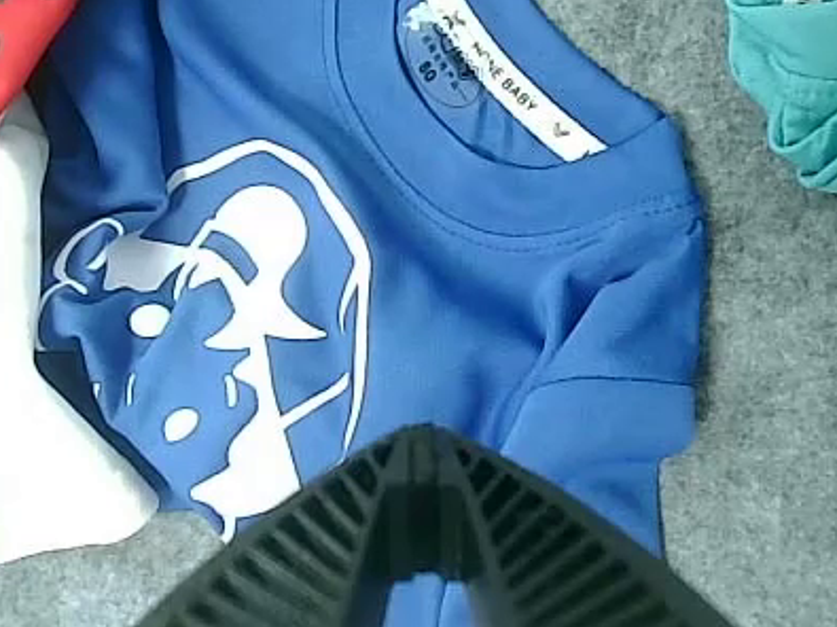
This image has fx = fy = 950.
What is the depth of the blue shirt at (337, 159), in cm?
29.9
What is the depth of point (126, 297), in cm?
29.0
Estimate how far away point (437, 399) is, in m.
0.26
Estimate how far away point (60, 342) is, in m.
0.28
